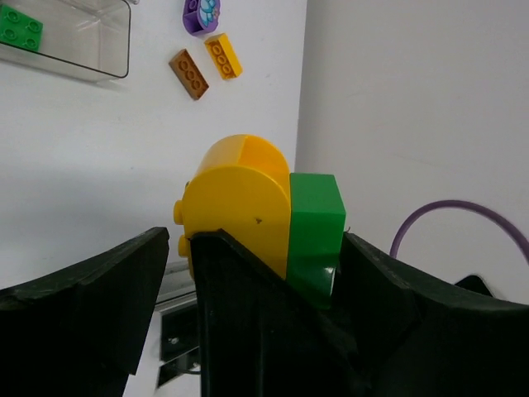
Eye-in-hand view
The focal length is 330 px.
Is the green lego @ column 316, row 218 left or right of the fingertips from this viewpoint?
right
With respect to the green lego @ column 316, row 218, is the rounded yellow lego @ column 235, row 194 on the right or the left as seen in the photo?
left
